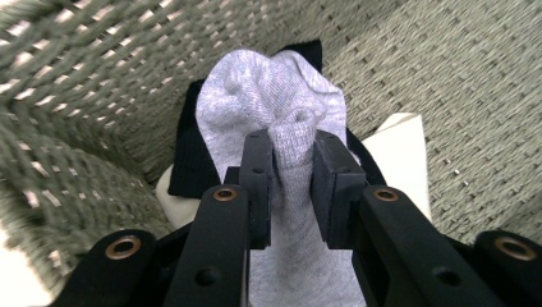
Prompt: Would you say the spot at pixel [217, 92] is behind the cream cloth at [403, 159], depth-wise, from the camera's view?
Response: No.

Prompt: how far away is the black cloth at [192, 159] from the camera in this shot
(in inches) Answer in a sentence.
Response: It's roughly 6.9 inches from the lens.

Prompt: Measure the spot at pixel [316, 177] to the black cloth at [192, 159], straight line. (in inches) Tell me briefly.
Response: Looks like 3.9 inches.

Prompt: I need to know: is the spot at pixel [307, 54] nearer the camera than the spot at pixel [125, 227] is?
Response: No.

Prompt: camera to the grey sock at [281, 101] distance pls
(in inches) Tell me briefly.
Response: Approximately 5.0 inches.

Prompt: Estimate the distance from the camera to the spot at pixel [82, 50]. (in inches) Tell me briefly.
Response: Looks like 4.9 inches.

